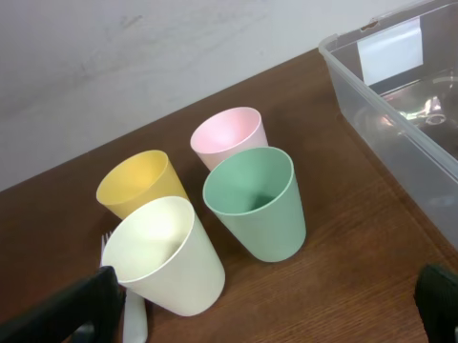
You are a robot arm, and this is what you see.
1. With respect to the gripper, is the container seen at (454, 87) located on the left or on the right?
right
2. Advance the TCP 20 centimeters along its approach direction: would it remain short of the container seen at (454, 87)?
yes
